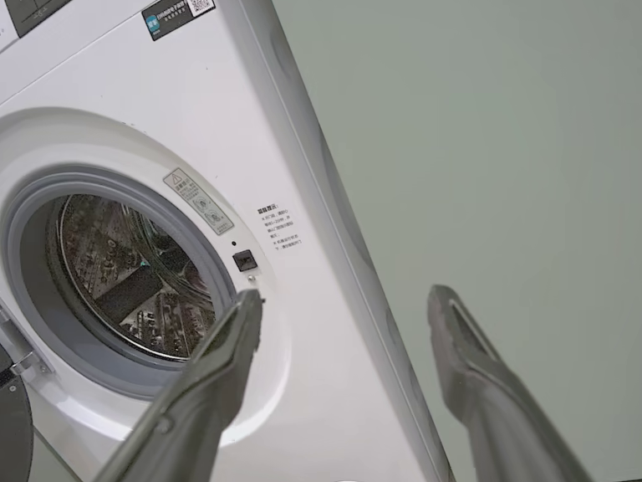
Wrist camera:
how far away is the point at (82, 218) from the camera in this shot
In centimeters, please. Close to 58.7 cm.
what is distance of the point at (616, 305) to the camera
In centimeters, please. Close to 37.3 cm.
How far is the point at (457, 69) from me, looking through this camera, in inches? 12.6 in or so.
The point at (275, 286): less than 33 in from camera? yes
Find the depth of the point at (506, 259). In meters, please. Roughly 0.377 m.
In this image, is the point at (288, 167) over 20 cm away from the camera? yes
